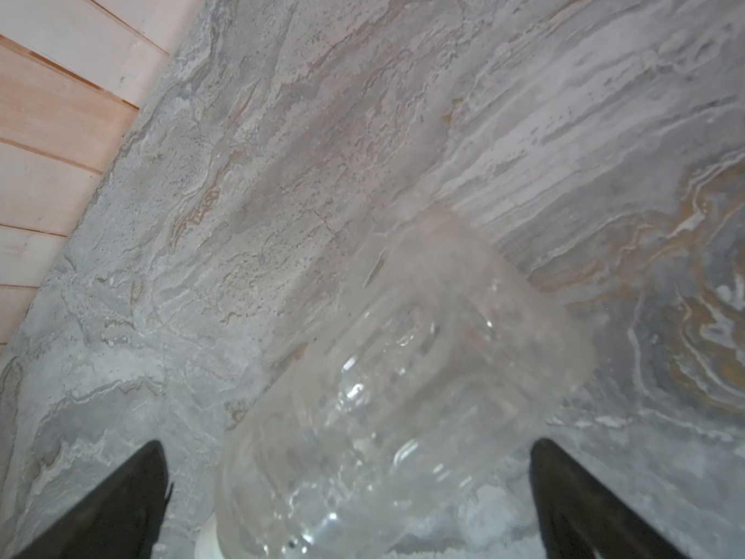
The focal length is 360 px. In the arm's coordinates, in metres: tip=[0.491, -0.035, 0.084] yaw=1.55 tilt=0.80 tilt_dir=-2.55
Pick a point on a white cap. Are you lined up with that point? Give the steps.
White cap: pixel (207, 552)
Going straight down, the gripper lands at: (424, 404)
Offset right in the picture ~ -0.074 m
Offset up in the picture ~ -0.051 m
Picture right, in the arm's axes = (cos(yaw), sin(yaw)) = (cos(1.55), sin(1.55)) = (0.021, 1.000)
Picture up, in the arm's axes = (-sin(yaw), cos(yaw)) = (-1.000, 0.021)
Move = offset right * picture right + offset up * picture up = -0.074 * (0.021, 1.000) + (-0.051) * (-1.000, 0.021) = (0.049, -0.075) m
New position = tip + move = (0.491, -0.035) + (0.049, -0.075) = (0.540, -0.110) m
Length of the move = sqrt(0.049**2 + (-0.075)**2) = 0.090 m
Lined up (within 0.02 m)? 0.090 >= 0.02, so no
